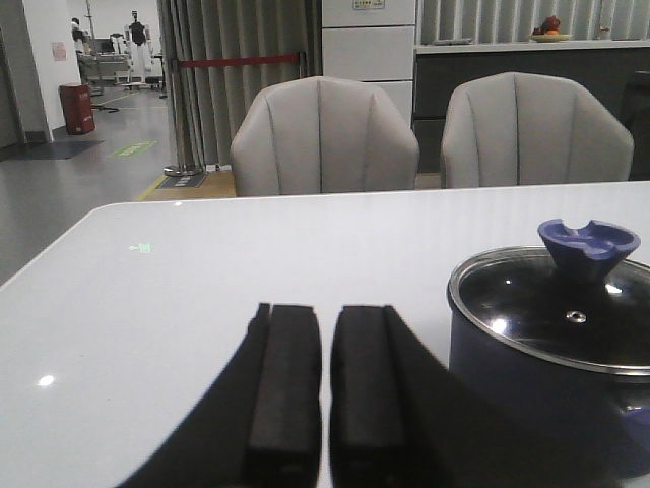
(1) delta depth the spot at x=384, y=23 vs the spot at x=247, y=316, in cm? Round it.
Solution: Compared with the spot at x=247, y=316, the spot at x=384, y=23 is farther from the lens by 219 centimetres.
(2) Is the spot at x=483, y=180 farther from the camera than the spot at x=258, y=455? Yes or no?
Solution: Yes.
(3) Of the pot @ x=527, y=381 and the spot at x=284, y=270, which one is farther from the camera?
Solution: In terms of distance to the camera, between the spot at x=284, y=270 and the pot @ x=527, y=381 the larger belongs to the spot at x=284, y=270.
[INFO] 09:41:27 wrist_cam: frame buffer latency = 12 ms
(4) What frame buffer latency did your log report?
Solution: The log reported a frame buffer latency of 12 ms.
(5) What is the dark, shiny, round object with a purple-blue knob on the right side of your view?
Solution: It is a pot with its lid on.
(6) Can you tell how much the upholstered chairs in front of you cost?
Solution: No, I can't tell their price from the photo.
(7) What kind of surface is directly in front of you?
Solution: It is a smooth white tabletop.
